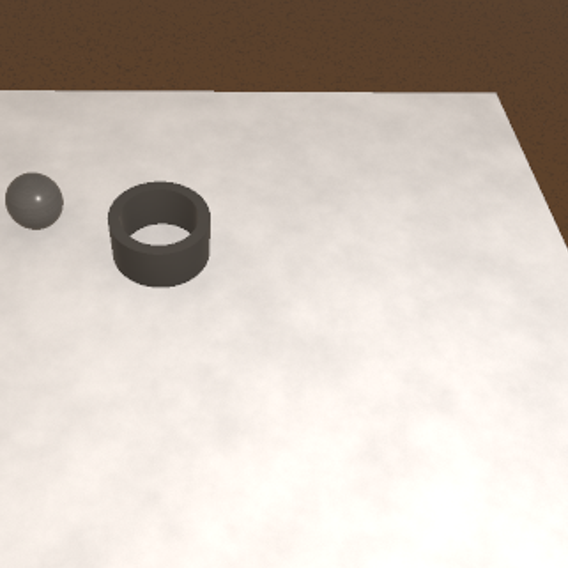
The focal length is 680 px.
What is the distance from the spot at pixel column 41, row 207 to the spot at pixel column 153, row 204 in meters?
Approximately 0.110 m.

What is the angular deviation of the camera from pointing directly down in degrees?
Approximately 41°.

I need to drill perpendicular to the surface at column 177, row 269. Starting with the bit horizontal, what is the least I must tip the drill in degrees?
Approximately 0°.

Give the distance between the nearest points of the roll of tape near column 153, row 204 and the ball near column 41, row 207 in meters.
Approximately 0.056 m.

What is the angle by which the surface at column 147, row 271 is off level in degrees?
Approximately 90°.

